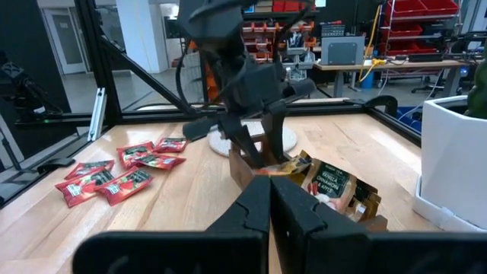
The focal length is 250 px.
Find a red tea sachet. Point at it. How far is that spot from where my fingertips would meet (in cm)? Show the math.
Where the fingertips would meet: pixel (269, 180), depth ≈ 10.9 cm
Red tea sachet: pixel (170, 144), depth ≈ 54.9 cm
Forward = object depth − fingertip depth = 54.9 − 10.9 = 44.0 cm
Right of the fingertips ≈ -17.7 cm
Down from the fingertips ≈ -0.4 cm
Straight-line distance = √(forward² + right² + down²) = √(44.0² + (-17.7)² + (-0.4)²) = 47.4 cm
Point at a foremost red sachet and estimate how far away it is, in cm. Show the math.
Location: (134, 180)
Opposite edges: (105, 196), (147, 173)
Size in pixels = √((147 − 105)² + (196 − 173)²) = 48 px
Real size ≈ 7.3 cm
Depth = focal length × real size / size in pixels = 250 × 7.3 / 48 = 38.0 cm
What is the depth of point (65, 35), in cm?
406.0
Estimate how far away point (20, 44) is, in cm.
219.7
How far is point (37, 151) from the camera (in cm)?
234.3
